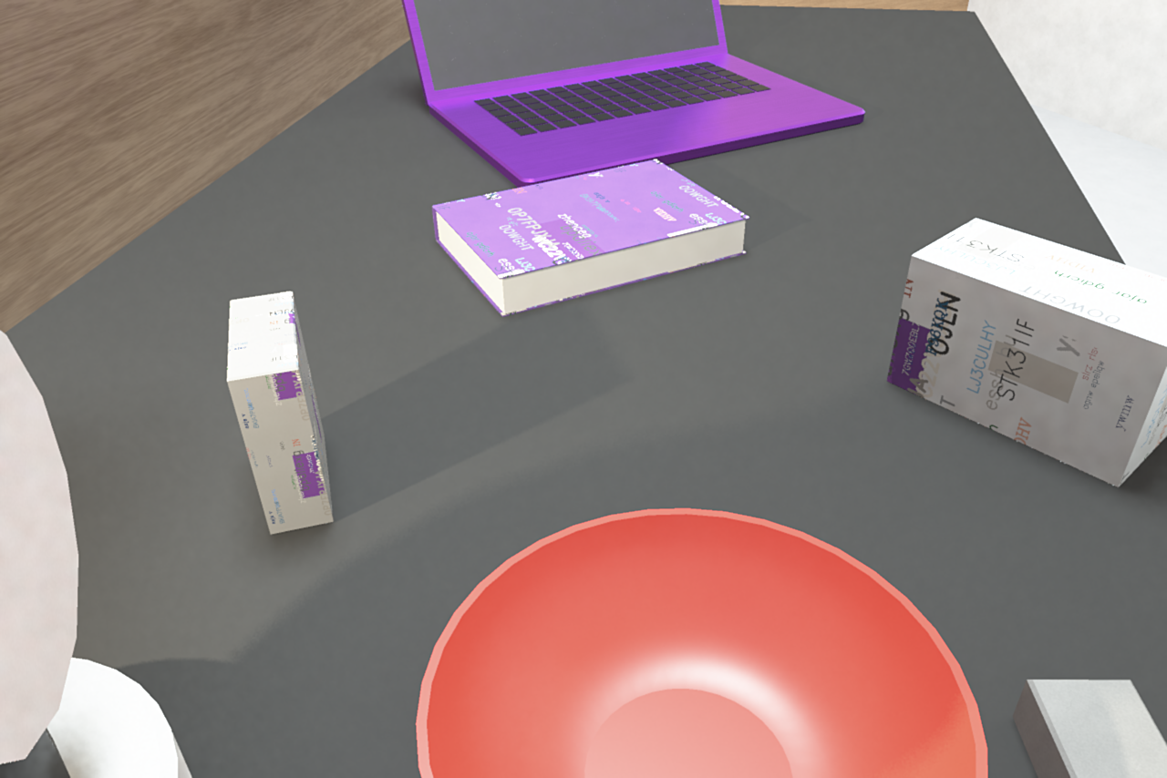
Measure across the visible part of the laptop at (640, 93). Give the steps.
Physical size ≈ 38.1 cm
Opposite edges: (423, 93), (824, 93)
Size in pixels = 824 − 423 = 401 px
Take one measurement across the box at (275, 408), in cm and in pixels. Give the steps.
Physical size ≈ 10.5 cm
Opposite edges: (251, 297), (302, 527)
Size in pixels = √((302 − 251)² + (527 − 297)²) = 236 px
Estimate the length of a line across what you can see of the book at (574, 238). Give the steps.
Physical size ≈ 19.0 cm
Opposite edges: (455, 263), (731, 206)
Size in pixels = √((731 − 455)² + (263 − 206)²) = 282 px
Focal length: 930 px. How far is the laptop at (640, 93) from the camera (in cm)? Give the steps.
Distance from the camera = focal length × physical size / size in pixels = 930 × 38.1 / 401 = 88.4 cm
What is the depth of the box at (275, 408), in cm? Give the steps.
Distance from the camera = focal length × physical size / size in pixels = 930 × 10.5 / 236 = 41.4 cm
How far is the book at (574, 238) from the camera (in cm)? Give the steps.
Distance from the camera = focal length × physical size / size in pixels = 930 × 19.0 / 282 = 62.7 cm
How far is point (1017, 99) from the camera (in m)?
0.894
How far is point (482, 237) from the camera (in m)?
0.600
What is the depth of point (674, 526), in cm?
35.2
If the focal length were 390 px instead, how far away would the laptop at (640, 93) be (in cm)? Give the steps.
Distance from the camera = focal length × physical size / size in pixels = 390 × 38.1 / 401 = 37.1 cm
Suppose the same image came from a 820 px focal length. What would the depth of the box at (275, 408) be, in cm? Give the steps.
Distance from the camera = focal length × physical size / size in pixels = 820 × 10.5 / 236 = 36.5 cm
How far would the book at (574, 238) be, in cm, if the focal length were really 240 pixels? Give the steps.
Distance from the camera = focal length × physical size / size in pixels = 240 × 19.0 / 282 = 16.2 cm
